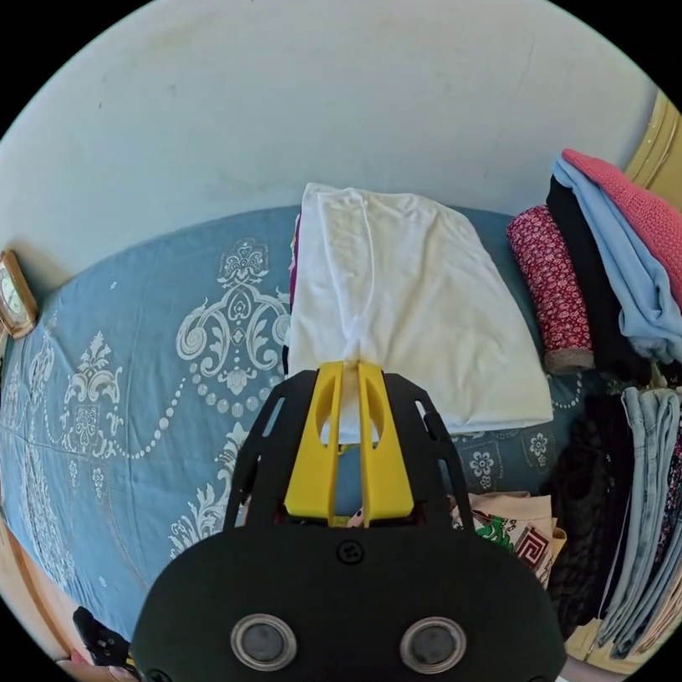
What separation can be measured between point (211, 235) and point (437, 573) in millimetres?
645

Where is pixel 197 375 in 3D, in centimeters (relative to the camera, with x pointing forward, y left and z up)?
(33.9, 23.3, -5.0)

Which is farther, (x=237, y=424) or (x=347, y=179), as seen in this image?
(x=347, y=179)

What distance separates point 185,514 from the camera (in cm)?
23.8

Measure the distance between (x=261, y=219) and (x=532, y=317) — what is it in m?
0.635

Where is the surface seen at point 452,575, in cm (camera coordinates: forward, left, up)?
(3.1, -2.5, -5.1)

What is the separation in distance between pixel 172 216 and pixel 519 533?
903 mm

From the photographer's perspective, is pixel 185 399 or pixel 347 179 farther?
pixel 347 179

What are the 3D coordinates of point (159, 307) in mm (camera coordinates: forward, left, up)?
(404, 374, 82)

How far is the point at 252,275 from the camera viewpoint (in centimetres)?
42.9

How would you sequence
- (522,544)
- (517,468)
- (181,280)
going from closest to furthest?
(522,544) < (517,468) < (181,280)

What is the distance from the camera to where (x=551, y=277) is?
1.093ft

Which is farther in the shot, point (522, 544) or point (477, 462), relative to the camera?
point (477, 462)

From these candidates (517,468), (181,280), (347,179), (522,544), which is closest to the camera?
(522,544)

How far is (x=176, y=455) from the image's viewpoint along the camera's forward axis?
27.9cm

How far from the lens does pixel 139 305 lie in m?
0.409

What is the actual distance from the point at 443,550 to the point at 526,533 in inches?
10.33

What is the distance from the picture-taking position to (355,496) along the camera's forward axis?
0.833 ft

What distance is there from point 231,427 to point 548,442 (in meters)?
0.517

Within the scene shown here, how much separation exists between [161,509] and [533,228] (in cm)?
86.4

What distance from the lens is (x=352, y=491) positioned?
25.7 cm

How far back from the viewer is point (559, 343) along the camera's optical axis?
0.298 meters

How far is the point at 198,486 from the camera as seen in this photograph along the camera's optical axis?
0.847ft
